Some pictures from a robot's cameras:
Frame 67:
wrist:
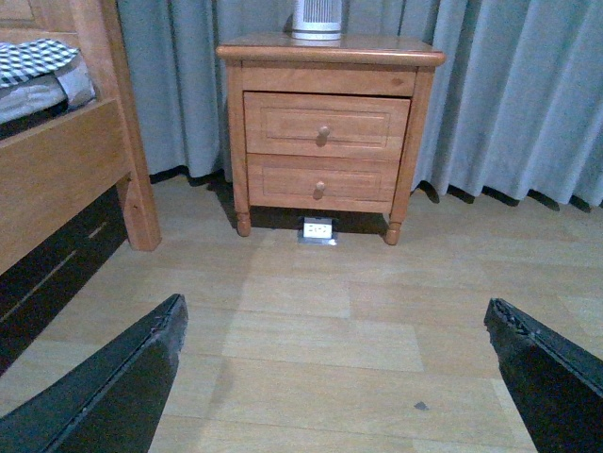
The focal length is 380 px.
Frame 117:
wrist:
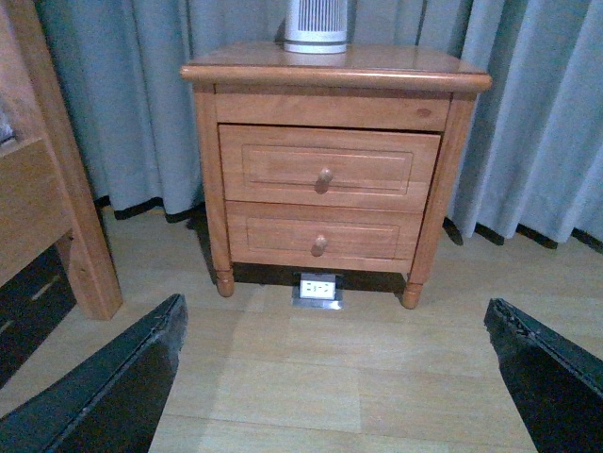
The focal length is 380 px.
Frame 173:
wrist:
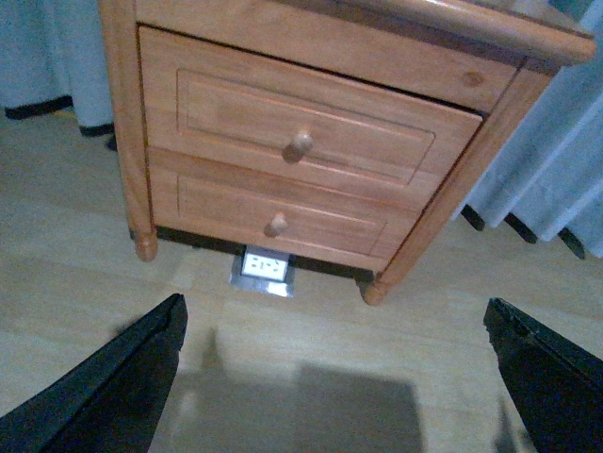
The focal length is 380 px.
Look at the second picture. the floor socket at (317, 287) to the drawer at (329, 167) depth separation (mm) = 203
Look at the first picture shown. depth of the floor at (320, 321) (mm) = 807
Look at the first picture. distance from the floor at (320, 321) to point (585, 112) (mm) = 925
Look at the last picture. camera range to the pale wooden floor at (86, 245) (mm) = 657
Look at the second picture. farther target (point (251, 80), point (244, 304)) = point (244, 304)
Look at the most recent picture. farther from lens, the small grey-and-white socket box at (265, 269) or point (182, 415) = small grey-and-white socket box at (265, 269)
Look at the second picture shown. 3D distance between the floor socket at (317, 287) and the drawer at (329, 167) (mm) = 309
